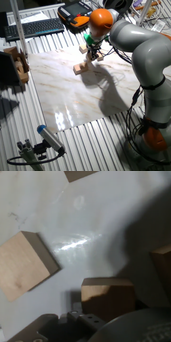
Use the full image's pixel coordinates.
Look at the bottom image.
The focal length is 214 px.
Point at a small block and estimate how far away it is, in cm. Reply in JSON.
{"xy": [108, 297], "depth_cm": 18.4}
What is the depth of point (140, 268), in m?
0.237
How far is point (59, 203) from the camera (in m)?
0.243
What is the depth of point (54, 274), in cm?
24.9
